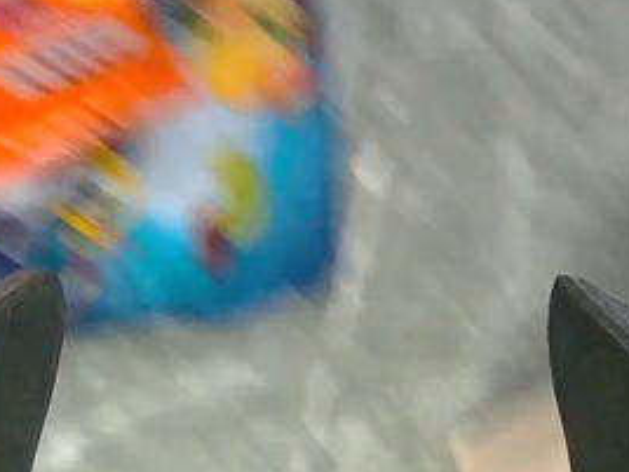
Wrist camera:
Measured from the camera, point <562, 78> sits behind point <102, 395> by 10.0 cm.
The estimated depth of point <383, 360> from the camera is 46.2 cm.
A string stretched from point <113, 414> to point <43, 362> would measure 27.3 cm.
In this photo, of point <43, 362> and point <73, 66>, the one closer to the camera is point <43, 362>.
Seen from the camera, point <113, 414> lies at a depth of 40.7 cm.
